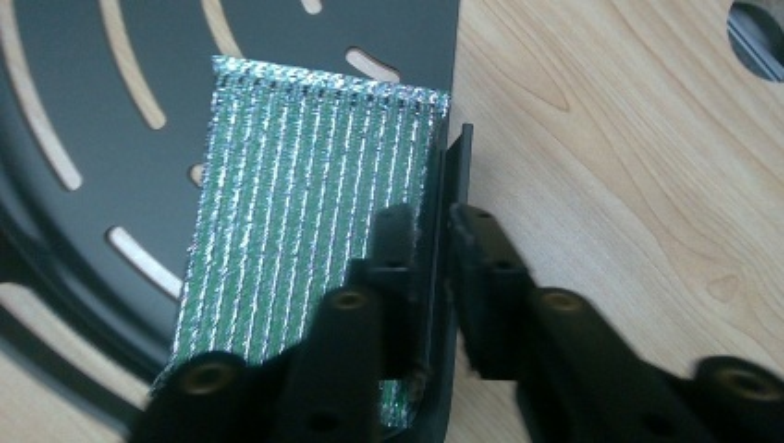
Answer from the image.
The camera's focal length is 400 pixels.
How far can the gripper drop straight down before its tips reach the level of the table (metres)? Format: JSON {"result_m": 0.056}
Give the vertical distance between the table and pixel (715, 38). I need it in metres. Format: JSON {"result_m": 0.000}
